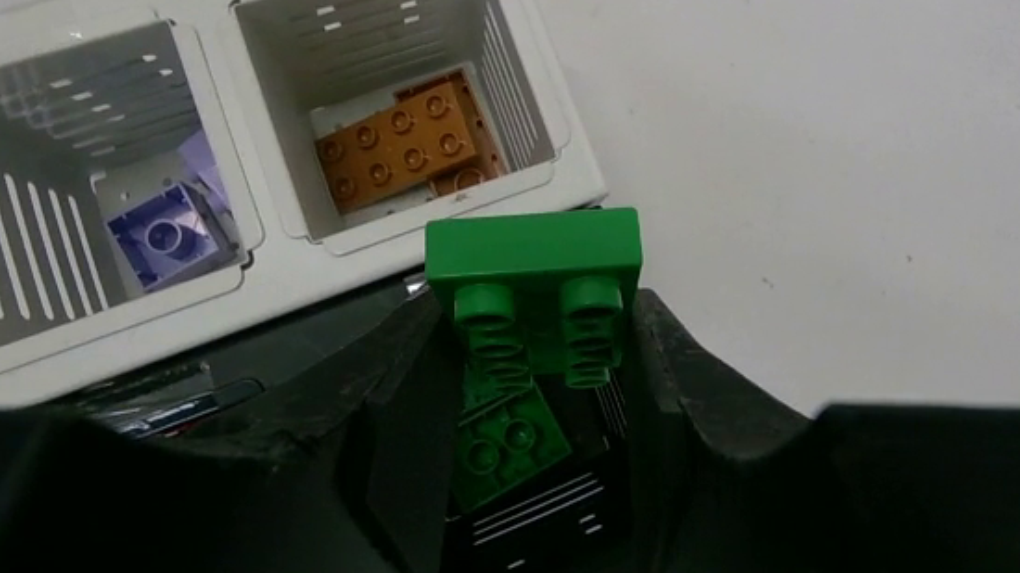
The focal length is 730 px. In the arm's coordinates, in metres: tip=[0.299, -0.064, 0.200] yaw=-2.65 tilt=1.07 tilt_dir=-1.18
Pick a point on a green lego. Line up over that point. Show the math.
Green lego: at (509, 438)
Spot straight below the gripper: (543, 299)
Error right in the image ≈ 0.007 m, ignoring height (the point only appears left of the landing spot because of the viewpoint)
Error up in the image ≈ -0.046 m
Image right, in the arm's axes = (cos(yaw), sin(yaw)) = (cos(-2.65), sin(-2.65)) = (-0.882, -0.472)
Image up, in the arm's axes = (-sin(yaw), cos(yaw)) = (0.472, -0.882)
Move = error right · image right + error up · image up = 0.007 · (-0.882, -0.472) + (-0.046) · (0.472, -0.882) = (-0.028, 0.037) m
Goal = tip + move = (0.299, -0.064) + (-0.028, 0.037) = (0.271, -0.027) m
Distance to move = √((-0.028)² + 0.037²) = 0.046 m
Lined up before moving (within 0.02 m)? 0.046 ≥ 0.02, so no
